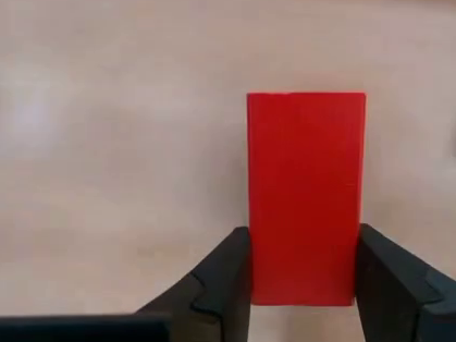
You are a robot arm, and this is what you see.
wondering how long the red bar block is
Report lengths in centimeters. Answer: Around 5.7 centimetres
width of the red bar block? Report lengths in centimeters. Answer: Around 2.9 centimetres
